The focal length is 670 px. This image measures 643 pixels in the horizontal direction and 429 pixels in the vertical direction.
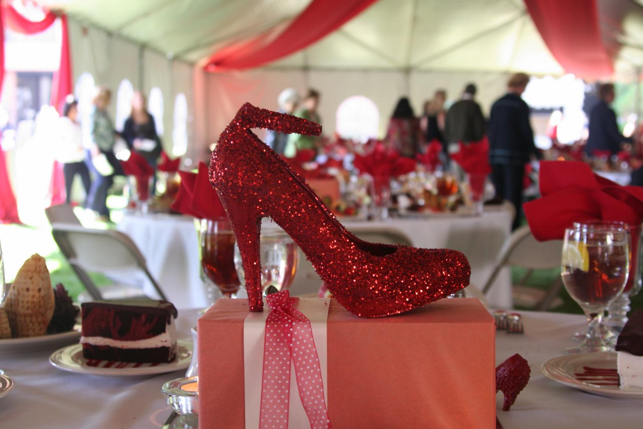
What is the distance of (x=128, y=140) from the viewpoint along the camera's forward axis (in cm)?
817

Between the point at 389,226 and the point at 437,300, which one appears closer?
the point at 437,300

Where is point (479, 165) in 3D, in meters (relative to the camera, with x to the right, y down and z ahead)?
(0.71, -0.22, 3.00)

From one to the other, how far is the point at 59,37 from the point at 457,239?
22.7ft

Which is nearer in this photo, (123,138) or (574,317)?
(574,317)

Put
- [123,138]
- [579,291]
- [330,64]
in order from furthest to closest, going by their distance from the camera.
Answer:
[330,64], [123,138], [579,291]

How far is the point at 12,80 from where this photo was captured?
32.1 feet

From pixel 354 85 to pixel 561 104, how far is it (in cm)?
666

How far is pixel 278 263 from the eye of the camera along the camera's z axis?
106 cm

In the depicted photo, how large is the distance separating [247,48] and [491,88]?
5.99 metres

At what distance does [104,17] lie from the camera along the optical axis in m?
8.69

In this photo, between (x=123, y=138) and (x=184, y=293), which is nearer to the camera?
(x=184, y=293)

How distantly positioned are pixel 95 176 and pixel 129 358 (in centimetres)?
732

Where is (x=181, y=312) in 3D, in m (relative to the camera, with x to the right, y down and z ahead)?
(-0.27, 0.18, 1.26)

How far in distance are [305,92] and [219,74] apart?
2.35 m

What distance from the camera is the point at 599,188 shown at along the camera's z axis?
3.47 ft

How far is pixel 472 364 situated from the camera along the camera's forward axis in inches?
23.6

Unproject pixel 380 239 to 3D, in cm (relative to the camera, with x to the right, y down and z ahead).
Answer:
(20, 8, 228)

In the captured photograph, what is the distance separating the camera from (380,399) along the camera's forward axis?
62 cm

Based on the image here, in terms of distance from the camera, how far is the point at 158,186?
24.5 ft

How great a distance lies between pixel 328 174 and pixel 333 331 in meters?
2.89

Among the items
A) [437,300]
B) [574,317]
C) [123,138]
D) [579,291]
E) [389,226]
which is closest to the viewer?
[437,300]

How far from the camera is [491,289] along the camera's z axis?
3.12m
